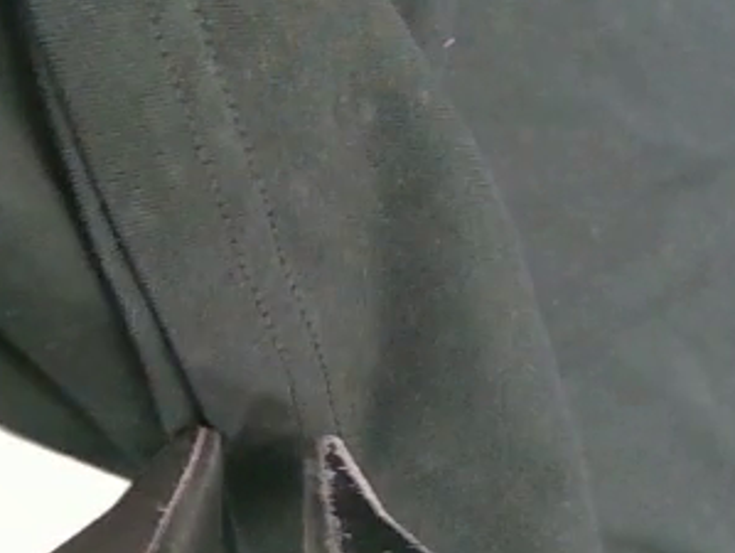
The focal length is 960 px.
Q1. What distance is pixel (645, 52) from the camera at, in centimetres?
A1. 27.1 cm

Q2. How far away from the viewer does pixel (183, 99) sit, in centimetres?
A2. 14.4 cm

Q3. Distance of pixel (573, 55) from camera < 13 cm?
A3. no

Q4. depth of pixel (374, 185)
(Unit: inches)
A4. 6.6 in

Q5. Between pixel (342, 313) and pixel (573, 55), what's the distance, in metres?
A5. 0.116 m

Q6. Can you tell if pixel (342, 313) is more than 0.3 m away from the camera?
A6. no

